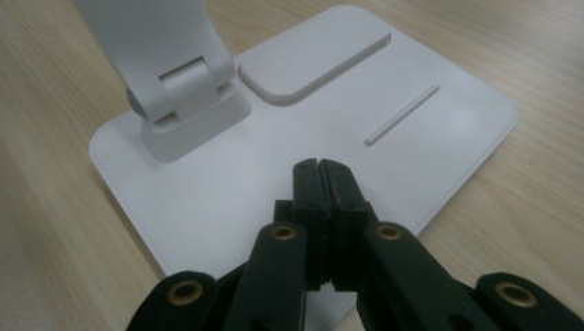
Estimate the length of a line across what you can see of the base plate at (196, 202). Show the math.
Physical size ≈ 17.8 cm
Opposite edges: (130, 219), (503, 95)
Apparent size = √((503 - 130)² + (219 - 95)²) = 393 px
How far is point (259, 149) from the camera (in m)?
0.127
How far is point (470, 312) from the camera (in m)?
0.047
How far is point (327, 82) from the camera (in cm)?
14.9
